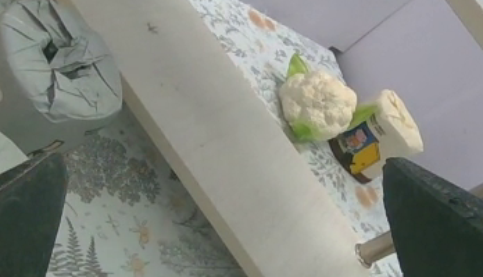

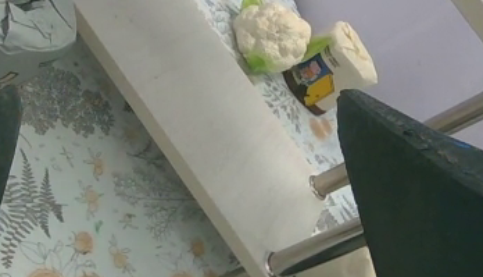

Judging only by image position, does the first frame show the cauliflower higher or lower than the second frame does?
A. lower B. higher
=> A
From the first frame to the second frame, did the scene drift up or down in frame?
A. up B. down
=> A
